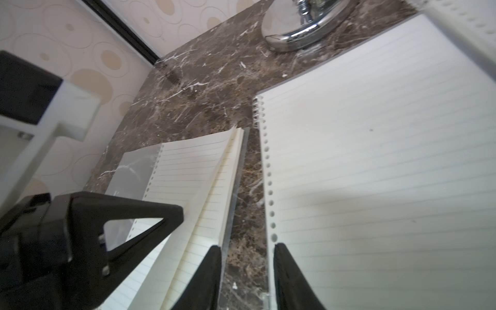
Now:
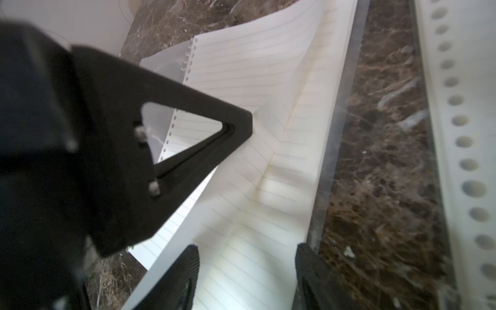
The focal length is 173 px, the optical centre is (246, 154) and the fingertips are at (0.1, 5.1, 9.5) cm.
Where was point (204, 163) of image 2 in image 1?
[145, 246]
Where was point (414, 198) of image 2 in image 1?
[261, 246]
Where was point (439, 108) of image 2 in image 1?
[265, 195]
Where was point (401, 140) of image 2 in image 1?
[257, 213]
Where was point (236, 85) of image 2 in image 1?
[182, 179]
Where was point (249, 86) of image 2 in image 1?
[191, 179]
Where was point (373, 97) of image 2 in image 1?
[248, 188]
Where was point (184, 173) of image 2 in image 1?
[130, 255]
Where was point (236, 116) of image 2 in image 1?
[170, 212]
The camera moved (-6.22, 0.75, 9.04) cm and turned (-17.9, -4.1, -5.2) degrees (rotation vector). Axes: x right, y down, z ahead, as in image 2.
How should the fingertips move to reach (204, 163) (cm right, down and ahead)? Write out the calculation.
Same point in image 1: (145, 246)
Lens distortion: small
Corrected for the turn = (145, 246) rotated by (17.9, 4.1, 5.2) degrees = (165, 175)
Disparity in x = 165 - 204 = -39 px
Pixels from centre = 165 - 246 = -81 px
Depth = (focal length * move right - pixels from centre * move ahead) / disparity = (173 * (-6.22) - (-81) * 9.04) / (-39) = (-1076.06 - (-732.24)) / (-39) = -343.82 / (-39) = 8.8 cm
Right of the camera = (x - centre x) * depth / focal length = (204 - 246) * 8.8 / 173 = -2.1 cm
Down from the camera = (y - centre y) * depth / focal length = (163 - 154) * 8.8 / 173 = 0.5 cm
From the fingertips = (right, down, depth) - fingertips = (-2.1, 0.5, 8.8) - (0.1, 5.1, 9.5) = (-2.2, -4.6, -0.7) cm
Would closing now pinch that exact spot? no
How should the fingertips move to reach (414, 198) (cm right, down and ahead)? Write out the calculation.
Same point in image 1: (261, 246)
Lens distortion: small
Corrected for the turn = (261, 246) rotated by (17.9, 4.1, 5.2) degrees = (266, 187)
Disparity in x = 266 - 414 = -148 px
Pixels from centre = 266 - 246 = 20 px
Depth = (focal length * move right - pixels from centre * move ahead) / disparity = (173 * (-6.22) - 20 * 9.04) / (-148) = (-1076.06 - 180.8) / (-148) = -1256.86 / (-148) = 8.5 cm
Right of the camera = (x - centre x) * depth / focal length = (414 - 246) * 8.5 / 173 = 8.3 cm
Down from the camera = (y - centre y) * depth / focal length = (198 - 154) * 8.5 / 173 = 2.2 cm
From the fingertips = (right, down, depth) - fingertips = (8.3, 2.2, 8.5) - (0.1, 5.1, 9.5) = (8.2, -2.9, -1.0) cm
Would closing now pinch that exact spot? no
